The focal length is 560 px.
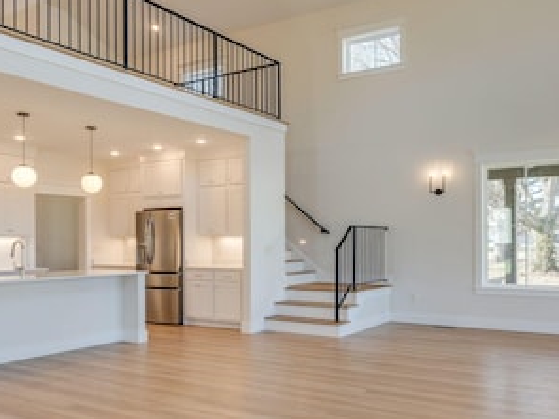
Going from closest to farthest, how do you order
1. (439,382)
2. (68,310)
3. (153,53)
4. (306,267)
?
(439,382)
(68,310)
(306,267)
(153,53)

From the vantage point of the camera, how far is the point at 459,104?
25.9 ft

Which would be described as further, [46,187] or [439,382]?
[46,187]

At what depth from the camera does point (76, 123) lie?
22.8 feet

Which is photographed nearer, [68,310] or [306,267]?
[68,310]

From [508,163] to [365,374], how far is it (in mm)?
3982

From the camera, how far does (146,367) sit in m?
5.54

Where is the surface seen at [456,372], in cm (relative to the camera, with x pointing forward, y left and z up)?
(500, -166, -153)

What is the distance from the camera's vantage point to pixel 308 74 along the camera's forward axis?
31.0 ft

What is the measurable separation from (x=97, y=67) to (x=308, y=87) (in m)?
4.45

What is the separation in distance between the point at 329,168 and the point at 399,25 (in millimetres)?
2424

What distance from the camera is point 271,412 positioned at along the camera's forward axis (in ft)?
13.0

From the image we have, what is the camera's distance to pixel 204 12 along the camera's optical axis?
10064 mm

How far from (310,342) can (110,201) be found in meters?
5.03

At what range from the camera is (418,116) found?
8257 millimetres

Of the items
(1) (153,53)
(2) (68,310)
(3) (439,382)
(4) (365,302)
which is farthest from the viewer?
(1) (153,53)

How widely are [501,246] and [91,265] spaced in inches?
268

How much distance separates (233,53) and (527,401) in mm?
7960

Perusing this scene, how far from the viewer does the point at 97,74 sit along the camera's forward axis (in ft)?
18.7

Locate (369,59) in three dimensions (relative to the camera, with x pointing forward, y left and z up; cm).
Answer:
(897, -147, 238)

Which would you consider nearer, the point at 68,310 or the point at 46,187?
the point at 68,310

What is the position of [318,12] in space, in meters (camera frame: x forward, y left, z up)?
(9.41, -0.68, 3.24)

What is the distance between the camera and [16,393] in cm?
464
